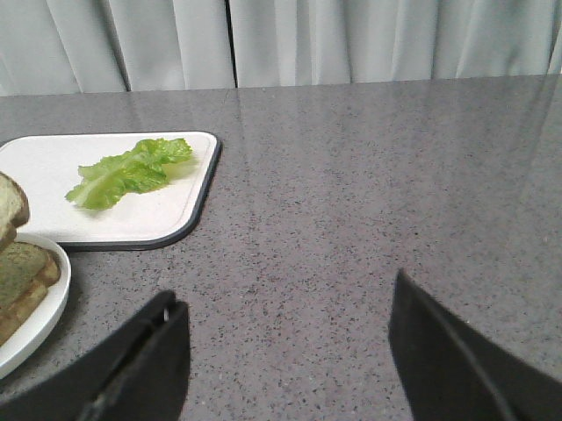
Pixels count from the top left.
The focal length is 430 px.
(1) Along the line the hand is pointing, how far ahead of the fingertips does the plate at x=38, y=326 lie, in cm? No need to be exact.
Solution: Around 18 cm to go.
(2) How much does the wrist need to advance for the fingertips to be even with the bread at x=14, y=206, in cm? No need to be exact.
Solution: Roughly 22 cm ahead of the tips.
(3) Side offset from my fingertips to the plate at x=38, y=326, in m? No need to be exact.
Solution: 0.19 m to the left, more or less.
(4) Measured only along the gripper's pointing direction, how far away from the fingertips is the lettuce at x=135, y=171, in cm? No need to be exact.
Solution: 38 cm forward.
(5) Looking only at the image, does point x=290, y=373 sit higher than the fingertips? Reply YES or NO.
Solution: NO.
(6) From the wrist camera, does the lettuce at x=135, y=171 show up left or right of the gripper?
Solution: Left!
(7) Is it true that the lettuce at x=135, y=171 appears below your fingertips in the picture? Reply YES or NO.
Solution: NO.
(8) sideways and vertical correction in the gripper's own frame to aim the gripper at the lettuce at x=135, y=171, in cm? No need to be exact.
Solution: Shift 17 cm to the left and 7 cm down.
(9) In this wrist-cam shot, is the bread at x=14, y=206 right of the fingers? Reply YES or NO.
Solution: NO.
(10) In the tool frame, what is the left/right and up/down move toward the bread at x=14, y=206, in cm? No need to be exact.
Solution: The in-plane displacement from the gripper axis to the bread at x=14, y=206 amounts to 21 cm to the left and 5 cm down.
